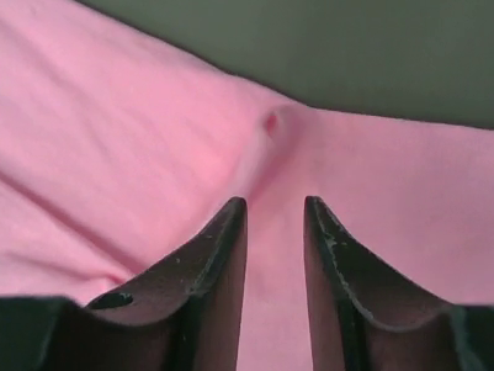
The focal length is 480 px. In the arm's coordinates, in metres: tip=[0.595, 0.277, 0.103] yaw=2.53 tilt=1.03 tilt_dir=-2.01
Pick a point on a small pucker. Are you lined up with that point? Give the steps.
Small pucker: at (275, 125)
Where the gripper would land if it went straight down: (319, 204)
Gap right in the picture ≈ -0.021 m
Gap up in the picture ≈ 0.037 m
Picture right, in the arm's axes = (cos(yaw), sin(yaw)) = (cos(2.53), sin(2.53)) = (-0.819, 0.574)
Picture up, in the arm's axes = (-sin(yaw), cos(yaw)) = (-0.574, -0.819)
Move = gap right × picture right + gap up × picture up = -0.021 × (-0.819, 0.574) + 0.037 × (-0.574, -0.819) = (-0.004, -0.042) m
Goal = tip + move = (0.595, 0.277) + (-0.004, -0.042) = (0.591, 0.235) m
Distance to move = √((-0.004)² + (-0.042)²) = 0.042 m
Lined up (within 0.02 m)? 0.042 ≥ 0.02, so no
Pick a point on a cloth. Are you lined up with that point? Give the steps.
Cloth: at (78, 86)
Where the gripper would land if it went straight down: (319, 204)
Gap right in the picture ≈ -0.131 m
Gap up in the picture ≈ 0.062 m
Picture right, in the arm's axes = (cos(yaw), sin(yaw)) = (cos(2.53), sin(2.53)) = (-0.819, 0.574)
Picture up, in the arm's axes = (-sin(yaw), cos(yaw)) = (-0.574, -0.819)
Move = gap right × picture right + gap up × picture up = -0.131 × (-0.819, 0.574) + 0.062 × (-0.574, -0.819) = (0.072, -0.126) m
Goal = tip + move = (0.595, 0.277) + (0.072, -0.126) = (0.667, 0.151) m
Distance to move = √(0.072² + (-0.126)²) = 0.145 m
Lined up (within 0.02 m)? 0.145 ≥ 0.02, so no
